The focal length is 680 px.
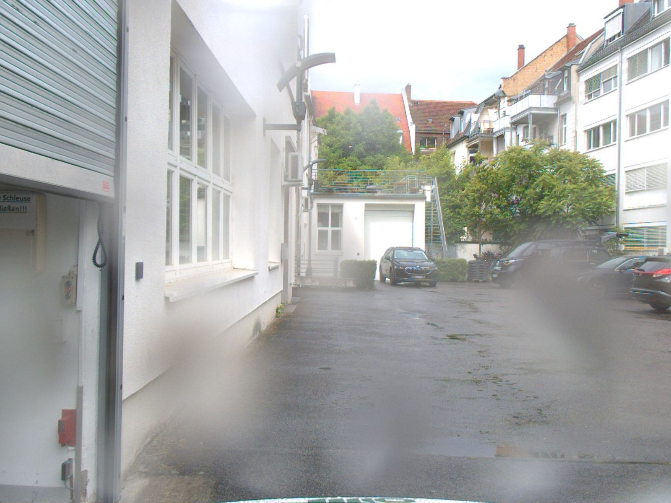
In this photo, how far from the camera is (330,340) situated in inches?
407

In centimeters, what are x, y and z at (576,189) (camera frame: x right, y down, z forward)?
(1312, -324, 3709)

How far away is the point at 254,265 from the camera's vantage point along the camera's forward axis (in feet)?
31.7

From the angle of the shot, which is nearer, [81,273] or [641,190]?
[81,273]

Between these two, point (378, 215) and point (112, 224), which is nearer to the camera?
point (112, 224)

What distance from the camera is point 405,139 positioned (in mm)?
77187

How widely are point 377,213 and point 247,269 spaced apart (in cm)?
2461

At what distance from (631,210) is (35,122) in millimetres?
39769

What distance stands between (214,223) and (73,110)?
15.9 feet

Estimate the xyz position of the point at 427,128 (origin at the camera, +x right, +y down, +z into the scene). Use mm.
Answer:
(10565, -13386, 77475)

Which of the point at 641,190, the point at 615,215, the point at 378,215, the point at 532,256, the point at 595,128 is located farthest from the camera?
the point at 595,128

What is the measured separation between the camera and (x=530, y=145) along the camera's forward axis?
4727cm

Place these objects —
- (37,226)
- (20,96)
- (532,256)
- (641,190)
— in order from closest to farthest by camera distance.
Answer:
1. (20,96)
2. (37,226)
3. (532,256)
4. (641,190)

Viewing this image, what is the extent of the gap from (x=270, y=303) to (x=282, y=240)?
1805mm

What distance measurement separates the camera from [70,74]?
10.0ft

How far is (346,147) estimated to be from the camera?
62349 millimetres

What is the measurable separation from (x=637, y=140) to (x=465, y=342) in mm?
31570

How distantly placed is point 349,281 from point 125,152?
1816 centimetres

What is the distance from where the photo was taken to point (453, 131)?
2628 inches

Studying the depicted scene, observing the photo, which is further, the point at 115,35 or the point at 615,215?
the point at 615,215

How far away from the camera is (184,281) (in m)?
6.53

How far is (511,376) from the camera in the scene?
7849 mm

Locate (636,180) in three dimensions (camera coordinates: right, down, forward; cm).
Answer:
(1674, -373, 3785)
